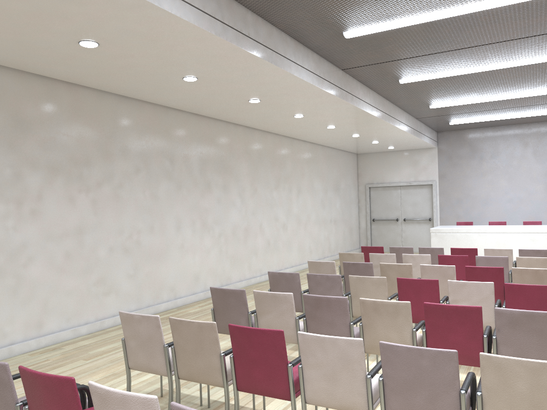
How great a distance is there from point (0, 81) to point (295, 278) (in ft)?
14.1

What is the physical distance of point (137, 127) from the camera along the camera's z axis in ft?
25.1

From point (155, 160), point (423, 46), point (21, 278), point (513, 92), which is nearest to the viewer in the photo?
point (21, 278)

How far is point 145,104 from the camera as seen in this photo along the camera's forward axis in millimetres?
7814

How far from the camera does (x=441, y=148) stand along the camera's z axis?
1551 centimetres

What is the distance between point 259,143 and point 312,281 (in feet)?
19.0

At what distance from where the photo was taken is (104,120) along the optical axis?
23.2ft

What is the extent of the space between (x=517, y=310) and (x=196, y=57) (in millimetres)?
4258

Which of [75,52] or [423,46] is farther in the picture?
[423,46]

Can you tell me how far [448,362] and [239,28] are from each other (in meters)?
4.12

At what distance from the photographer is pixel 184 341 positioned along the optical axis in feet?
11.8

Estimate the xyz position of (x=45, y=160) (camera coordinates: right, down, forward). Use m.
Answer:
(-2.99, -0.59, 6.21)

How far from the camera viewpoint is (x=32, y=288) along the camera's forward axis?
19.7 ft

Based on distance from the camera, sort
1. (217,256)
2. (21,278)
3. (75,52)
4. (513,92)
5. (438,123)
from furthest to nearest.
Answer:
(438,123) > (513,92) > (217,256) > (21,278) > (75,52)

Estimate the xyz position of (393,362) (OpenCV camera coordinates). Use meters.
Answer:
(0.72, 0.94, 2.82)

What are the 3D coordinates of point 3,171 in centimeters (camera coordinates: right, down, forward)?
(-326, -41, 571)

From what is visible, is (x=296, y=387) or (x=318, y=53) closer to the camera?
(x=296, y=387)

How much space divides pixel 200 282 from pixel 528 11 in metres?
6.71

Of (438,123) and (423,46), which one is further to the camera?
(438,123)

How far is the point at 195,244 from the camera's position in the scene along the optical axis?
8867mm

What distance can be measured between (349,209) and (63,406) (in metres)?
14.1

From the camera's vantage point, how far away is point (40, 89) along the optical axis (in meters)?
6.17

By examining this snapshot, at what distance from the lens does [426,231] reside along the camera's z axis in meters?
15.8
